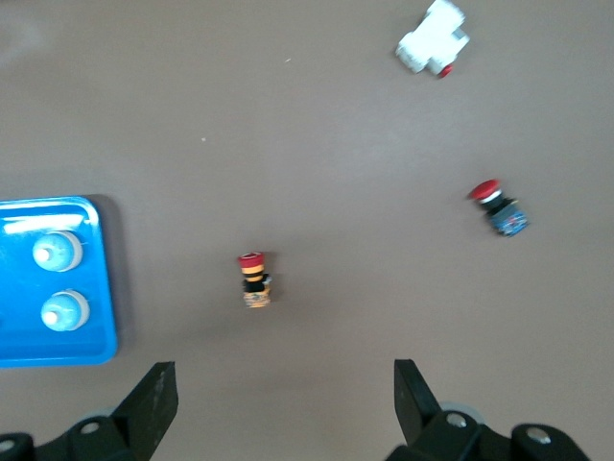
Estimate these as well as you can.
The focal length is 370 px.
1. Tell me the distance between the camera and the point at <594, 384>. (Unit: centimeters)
55.5 cm.
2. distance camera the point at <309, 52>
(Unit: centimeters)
52.4 cm.
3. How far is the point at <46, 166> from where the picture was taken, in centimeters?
57.3 cm.
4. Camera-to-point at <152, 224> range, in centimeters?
57.2 cm.
